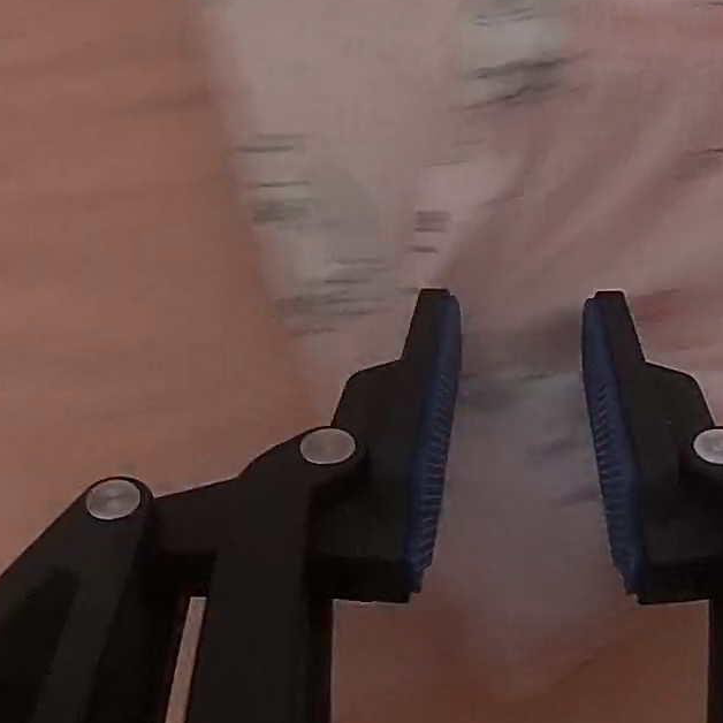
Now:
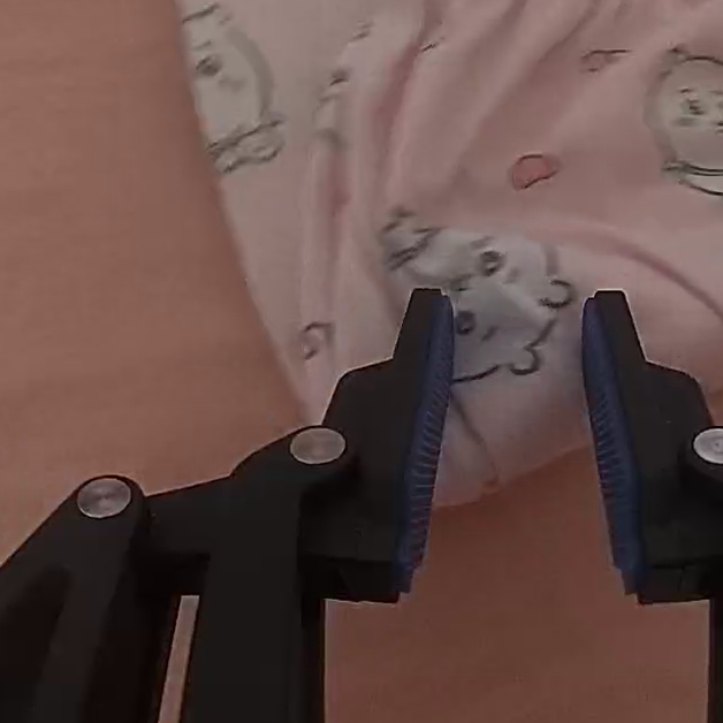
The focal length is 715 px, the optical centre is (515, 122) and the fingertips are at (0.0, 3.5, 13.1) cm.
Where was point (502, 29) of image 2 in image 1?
[596, 114]
